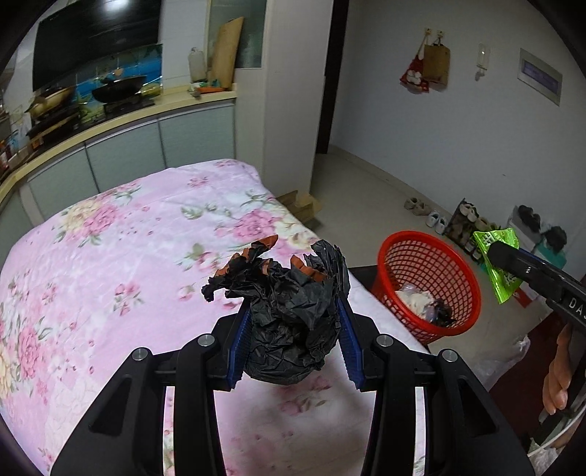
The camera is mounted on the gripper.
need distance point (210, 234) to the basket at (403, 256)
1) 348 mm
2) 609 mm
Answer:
1)
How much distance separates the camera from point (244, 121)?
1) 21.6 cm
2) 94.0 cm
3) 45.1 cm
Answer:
2)
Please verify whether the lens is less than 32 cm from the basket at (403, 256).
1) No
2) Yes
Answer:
1)
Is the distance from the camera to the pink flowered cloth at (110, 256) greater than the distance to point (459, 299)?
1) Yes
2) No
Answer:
2)
